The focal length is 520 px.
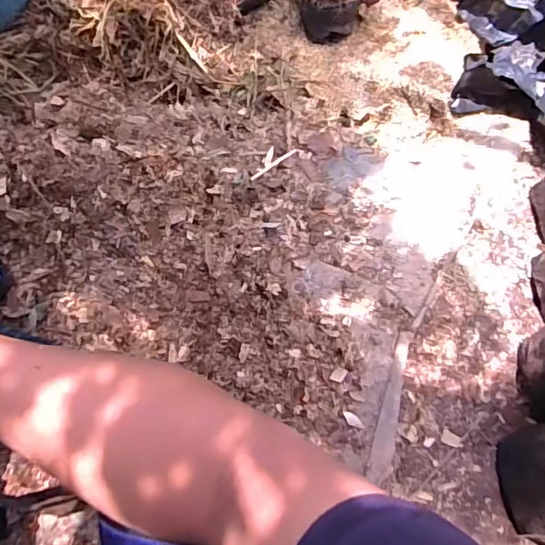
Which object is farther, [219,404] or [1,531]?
[1,531]

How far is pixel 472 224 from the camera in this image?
2.895 feet

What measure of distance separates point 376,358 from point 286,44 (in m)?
0.59

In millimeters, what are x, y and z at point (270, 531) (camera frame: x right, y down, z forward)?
(0, 128, 270)

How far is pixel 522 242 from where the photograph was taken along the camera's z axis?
0.88m

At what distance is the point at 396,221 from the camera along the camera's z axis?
88.0cm

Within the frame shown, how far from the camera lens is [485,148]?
936 mm

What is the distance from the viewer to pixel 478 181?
91.4cm

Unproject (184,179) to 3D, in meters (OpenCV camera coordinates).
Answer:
(-0.137, -0.150, 0.814)

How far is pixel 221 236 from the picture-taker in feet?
2.72

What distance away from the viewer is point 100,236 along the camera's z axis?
79.7cm

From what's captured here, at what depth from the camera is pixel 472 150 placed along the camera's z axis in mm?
934

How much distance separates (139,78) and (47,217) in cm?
28.8

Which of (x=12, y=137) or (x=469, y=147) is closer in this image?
(x=12, y=137)

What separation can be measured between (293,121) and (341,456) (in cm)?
56.6

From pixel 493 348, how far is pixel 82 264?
65.2 cm

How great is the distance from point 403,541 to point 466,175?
2.622 feet

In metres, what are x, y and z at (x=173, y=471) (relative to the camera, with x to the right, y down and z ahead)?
(-0.057, 0.113, 0.312)

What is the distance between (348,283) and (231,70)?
439 mm

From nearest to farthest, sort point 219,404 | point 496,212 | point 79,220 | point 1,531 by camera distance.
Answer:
point 219,404, point 1,531, point 79,220, point 496,212

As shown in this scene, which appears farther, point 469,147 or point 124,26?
point 469,147

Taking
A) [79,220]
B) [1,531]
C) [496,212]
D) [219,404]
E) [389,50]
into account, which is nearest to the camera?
[219,404]

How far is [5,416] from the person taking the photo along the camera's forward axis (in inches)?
13.24
